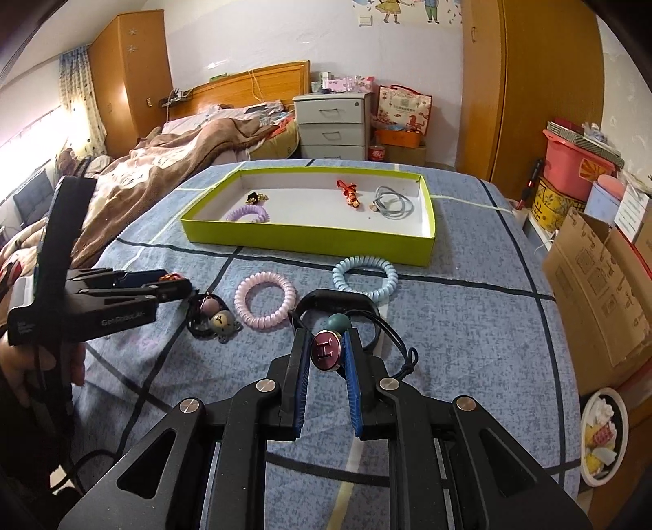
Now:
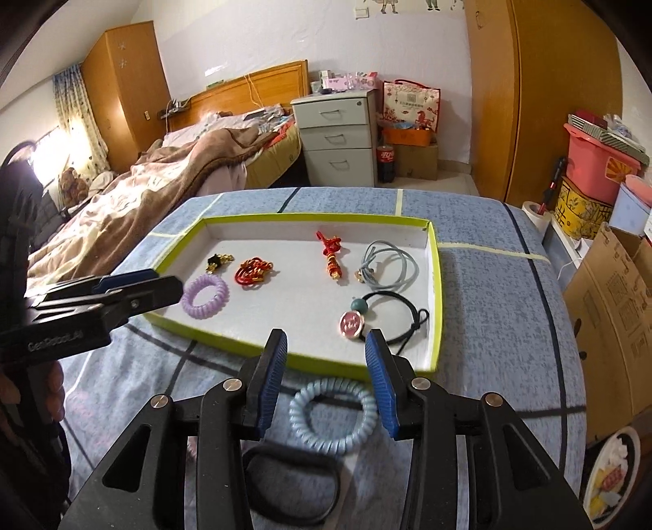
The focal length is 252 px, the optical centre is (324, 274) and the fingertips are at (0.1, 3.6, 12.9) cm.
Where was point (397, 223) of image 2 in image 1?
[397, 176]
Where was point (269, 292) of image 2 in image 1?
[305, 215]
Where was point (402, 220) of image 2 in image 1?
[400, 174]
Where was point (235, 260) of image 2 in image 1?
[269, 199]
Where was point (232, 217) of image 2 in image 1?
[266, 169]
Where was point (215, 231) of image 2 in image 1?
[248, 181]
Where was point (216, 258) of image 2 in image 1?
[255, 195]
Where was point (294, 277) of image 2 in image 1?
[322, 207]
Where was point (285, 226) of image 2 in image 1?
[312, 176]
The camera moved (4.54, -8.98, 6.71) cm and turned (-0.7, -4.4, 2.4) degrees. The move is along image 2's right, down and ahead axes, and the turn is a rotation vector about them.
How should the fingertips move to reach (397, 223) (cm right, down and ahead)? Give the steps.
In image 1: (397, 176)
Lens distortion: too large to triangulate
Depth by eye ~ 23.2 cm
Right of the camera ~ 7.0 cm
Down from the camera ~ -4.9 cm
Offset = (right, down, depth) - fingertips = (7.0, -4.9, 23.2) - (0.1, 3.6, 12.9) = (6.9, -8.5, 10.3) cm
Between the fingers? no
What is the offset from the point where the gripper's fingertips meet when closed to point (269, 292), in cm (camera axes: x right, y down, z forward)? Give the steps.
In image 1: (305, 215)
Lens distortion: small
Corrected for the turn = (305, 215) rotated by (0.7, 4.4, -2.4) degrees = (322, 212)
Parallax in y = 212 - 292 = -80 px
Pixels from centre = 212 - 274 = -62 px
Depth = (focal length * move down - pixels from centre * move ahead) / parallax = (252 * (-8.98) - (-62) * 6.71) / (-80) = (-2262.96 - (-416.02)) / (-80) = -1846.94 / (-80) = 23.1 cm
Right of the camera = (x - centre x) * depth / focal length = (269 - 324) * 23.1 / 252 = -5.0 cm
Down from the camera = (y - centre y) * depth / focal length = (292 - 274) * 23.1 / 252 = 1.7 cm
Offset = (right, down, depth) - fingertips = (-5.0, 1.7, 23.1) - (0.1, 3.6, 12.9) = (-5.1, -1.9, 10.2) cm
Between the fingers? no
